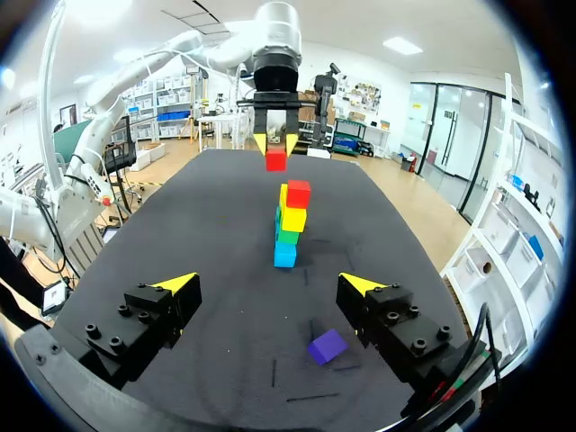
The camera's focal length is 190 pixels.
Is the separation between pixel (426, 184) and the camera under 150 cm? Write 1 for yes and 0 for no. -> 0
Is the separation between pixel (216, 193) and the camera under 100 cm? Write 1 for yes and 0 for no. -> 1
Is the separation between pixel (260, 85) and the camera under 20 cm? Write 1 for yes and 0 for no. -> 0
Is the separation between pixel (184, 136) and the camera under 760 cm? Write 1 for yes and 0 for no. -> 1
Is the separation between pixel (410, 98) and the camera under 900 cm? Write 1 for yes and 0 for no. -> 1
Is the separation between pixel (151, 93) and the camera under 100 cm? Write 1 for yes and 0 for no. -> 0
